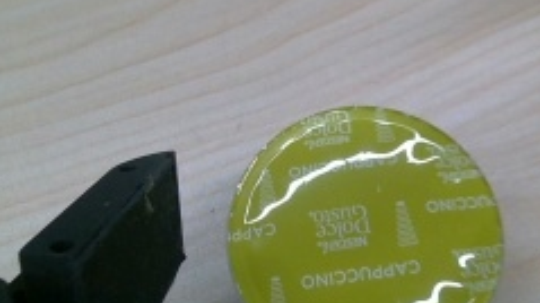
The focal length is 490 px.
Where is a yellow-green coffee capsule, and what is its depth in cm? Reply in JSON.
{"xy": [367, 238], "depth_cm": 9.2}
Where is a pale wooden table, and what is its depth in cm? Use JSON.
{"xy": [188, 1], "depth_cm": 17.3}
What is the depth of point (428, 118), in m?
0.150
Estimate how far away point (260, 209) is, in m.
0.095
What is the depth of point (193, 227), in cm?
13.3
